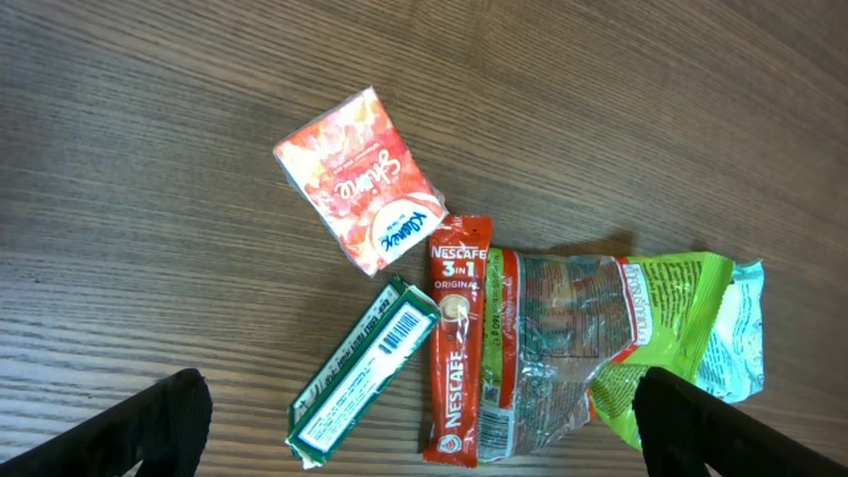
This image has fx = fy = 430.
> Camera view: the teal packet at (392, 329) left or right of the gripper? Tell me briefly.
Left, that's it.
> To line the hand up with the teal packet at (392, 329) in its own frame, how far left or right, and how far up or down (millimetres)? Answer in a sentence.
The in-plane displacement from the gripper axis to the teal packet at (392, 329) amounts to 15 mm to the left and 59 mm down.
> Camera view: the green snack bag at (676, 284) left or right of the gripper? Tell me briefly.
Right, that's it.
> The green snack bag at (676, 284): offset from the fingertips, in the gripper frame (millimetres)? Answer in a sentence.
Shift 152 mm to the right, 65 mm down and 150 mm forward.
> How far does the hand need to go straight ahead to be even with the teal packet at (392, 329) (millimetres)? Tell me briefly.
98 mm more.
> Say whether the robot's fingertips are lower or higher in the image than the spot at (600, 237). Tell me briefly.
In the image, the robot's fingertips appear lower than the spot at (600, 237).
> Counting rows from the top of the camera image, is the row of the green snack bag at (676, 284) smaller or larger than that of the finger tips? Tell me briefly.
The row number is smaller for the green snack bag at (676, 284).
